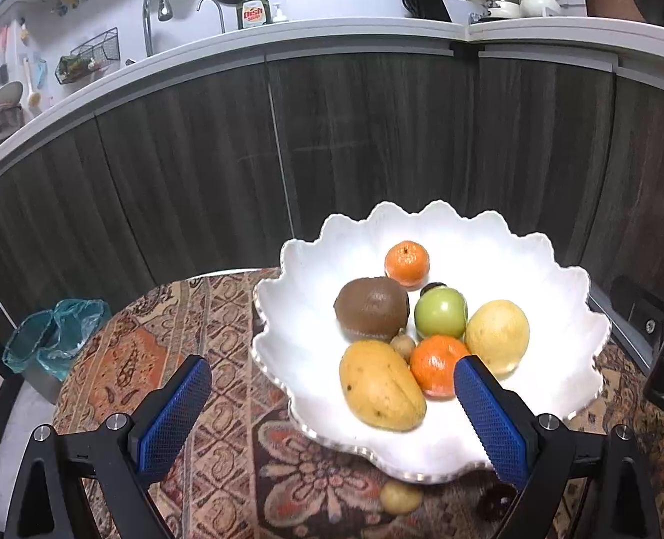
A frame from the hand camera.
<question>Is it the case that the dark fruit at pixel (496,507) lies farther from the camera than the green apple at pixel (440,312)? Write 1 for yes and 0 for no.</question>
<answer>0</answer>
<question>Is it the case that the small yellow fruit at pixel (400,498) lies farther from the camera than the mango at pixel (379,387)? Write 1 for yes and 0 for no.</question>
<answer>0</answer>
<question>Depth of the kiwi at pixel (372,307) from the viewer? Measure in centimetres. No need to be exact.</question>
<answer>Roughly 23cm.</answer>
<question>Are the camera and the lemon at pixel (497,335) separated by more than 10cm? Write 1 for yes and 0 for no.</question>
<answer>1</answer>
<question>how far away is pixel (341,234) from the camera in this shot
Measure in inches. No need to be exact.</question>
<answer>13in, roughly.</answer>
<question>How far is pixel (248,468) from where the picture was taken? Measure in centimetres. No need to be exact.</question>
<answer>Looks like 18cm.</answer>
